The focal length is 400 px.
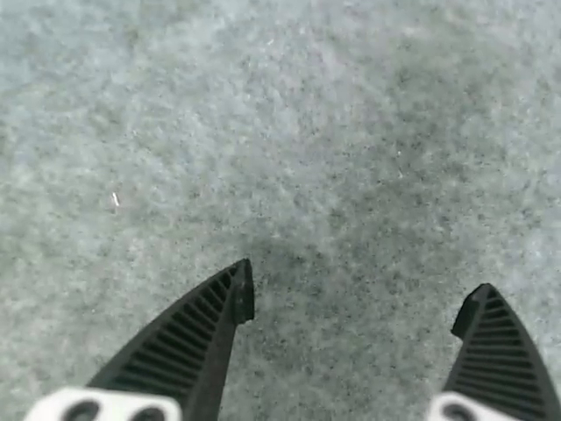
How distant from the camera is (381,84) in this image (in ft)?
0.531

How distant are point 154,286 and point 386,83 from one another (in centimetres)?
12.1

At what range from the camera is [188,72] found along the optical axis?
15.3 centimetres

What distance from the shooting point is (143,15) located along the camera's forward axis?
0.498ft

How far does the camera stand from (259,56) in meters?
0.156

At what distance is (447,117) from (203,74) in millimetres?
100

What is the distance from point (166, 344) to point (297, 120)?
0.320ft

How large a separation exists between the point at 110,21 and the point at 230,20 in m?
0.045

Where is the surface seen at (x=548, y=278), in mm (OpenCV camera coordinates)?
(114, 30, 167)

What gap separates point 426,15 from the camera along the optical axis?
0.541 feet

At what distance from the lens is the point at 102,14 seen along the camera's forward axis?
0.493 ft

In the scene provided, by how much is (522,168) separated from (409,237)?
5.7 centimetres

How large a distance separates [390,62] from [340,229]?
0.232ft

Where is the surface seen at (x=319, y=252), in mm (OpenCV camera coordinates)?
(17, 18, 158)

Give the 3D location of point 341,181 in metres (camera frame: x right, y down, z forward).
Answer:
(0.026, -0.010, 0.159)

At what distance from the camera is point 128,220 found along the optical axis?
150mm

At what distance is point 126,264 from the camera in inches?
5.87

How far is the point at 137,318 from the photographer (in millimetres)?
149
